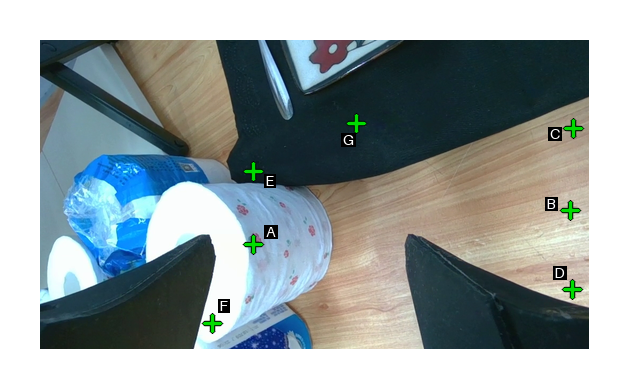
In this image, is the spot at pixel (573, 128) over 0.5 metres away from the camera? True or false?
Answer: false
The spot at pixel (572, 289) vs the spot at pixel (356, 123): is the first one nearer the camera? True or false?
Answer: true
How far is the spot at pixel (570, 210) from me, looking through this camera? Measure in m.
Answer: 0.219 metres
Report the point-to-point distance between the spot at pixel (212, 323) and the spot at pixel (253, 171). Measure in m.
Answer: 0.131 metres
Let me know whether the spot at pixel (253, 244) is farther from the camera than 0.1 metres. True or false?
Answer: true
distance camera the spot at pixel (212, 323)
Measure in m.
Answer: 0.229 metres
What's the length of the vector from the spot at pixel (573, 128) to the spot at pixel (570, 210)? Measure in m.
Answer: 0.052 metres
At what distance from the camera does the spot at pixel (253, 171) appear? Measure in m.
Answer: 0.302 metres
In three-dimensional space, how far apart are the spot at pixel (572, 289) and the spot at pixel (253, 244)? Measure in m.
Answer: 0.207 metres
